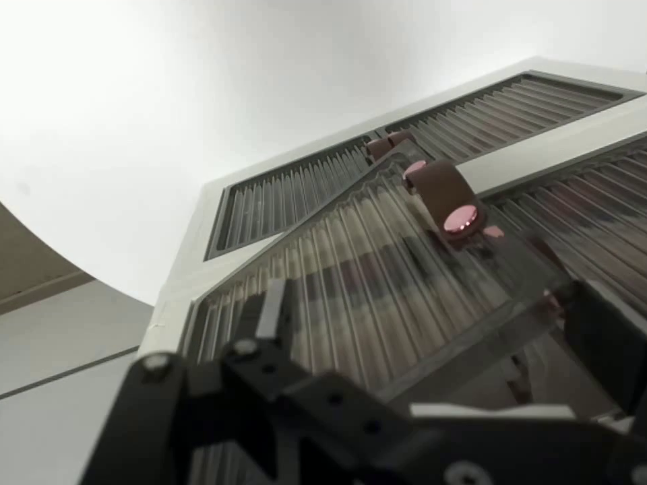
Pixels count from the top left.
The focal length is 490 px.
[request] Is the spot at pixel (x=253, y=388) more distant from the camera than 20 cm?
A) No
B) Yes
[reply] A
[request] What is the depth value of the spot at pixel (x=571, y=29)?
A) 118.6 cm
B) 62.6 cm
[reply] B
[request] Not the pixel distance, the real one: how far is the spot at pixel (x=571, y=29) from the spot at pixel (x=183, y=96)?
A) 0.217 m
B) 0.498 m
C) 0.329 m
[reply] B
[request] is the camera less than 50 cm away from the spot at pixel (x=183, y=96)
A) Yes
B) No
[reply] B
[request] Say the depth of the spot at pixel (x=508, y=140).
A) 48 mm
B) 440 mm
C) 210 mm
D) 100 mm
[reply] B
